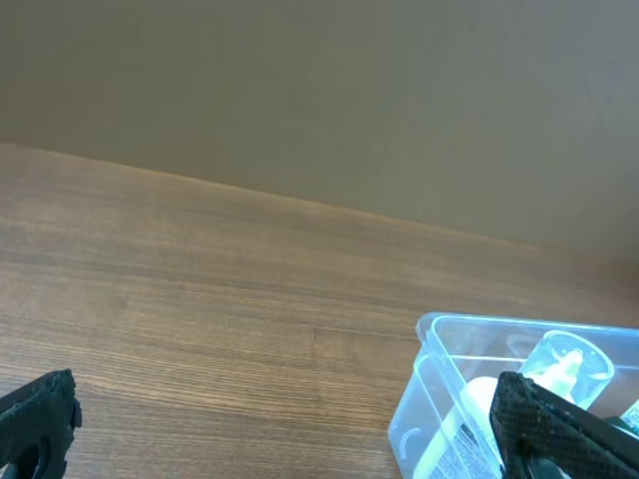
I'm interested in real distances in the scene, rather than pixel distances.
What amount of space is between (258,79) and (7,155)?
32.7 cm

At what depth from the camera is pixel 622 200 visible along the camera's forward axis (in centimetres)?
68.5

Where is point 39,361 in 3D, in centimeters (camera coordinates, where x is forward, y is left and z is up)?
(27.7, 19.0, -8.2)

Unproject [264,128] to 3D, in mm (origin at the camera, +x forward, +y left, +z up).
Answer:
(565, 73, 146)

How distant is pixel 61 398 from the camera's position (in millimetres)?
86

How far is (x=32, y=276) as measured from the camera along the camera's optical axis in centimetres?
34.3

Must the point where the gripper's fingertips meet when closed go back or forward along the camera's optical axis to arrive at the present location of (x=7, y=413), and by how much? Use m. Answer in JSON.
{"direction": "back", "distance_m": 0.026}

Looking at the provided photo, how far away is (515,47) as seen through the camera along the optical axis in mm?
548

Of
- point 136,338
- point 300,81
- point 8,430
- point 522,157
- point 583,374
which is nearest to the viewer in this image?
point 8,430

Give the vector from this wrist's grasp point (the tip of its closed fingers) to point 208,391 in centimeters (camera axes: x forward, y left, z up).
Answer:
(20.2, 7.0, -7.2)

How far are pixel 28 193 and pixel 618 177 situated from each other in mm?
785

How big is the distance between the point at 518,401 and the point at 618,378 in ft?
1.162

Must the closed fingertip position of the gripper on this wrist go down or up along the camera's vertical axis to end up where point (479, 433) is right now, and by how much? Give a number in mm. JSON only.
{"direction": "down", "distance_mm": 55}

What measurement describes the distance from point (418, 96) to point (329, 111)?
0.116m

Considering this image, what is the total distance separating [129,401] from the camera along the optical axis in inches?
10.72

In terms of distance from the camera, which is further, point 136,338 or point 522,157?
point 522,157

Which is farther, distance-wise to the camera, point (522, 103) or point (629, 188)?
point (629, 188)

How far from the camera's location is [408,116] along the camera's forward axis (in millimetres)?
579

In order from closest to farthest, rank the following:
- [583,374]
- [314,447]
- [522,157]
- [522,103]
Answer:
[583,374], [314,447], [522,103], [522,157]

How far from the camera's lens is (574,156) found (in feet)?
2.087

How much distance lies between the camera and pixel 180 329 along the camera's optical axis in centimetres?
34.0

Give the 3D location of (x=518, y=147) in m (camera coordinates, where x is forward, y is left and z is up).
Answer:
(0.619, -0.275, 0.129)

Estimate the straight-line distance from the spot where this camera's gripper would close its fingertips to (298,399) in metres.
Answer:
0.234

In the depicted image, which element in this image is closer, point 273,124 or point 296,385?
point 296,385

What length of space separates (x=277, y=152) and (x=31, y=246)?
1.047 feet

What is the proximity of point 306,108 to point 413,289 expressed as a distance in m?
0.264

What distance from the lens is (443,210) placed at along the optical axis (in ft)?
2.167
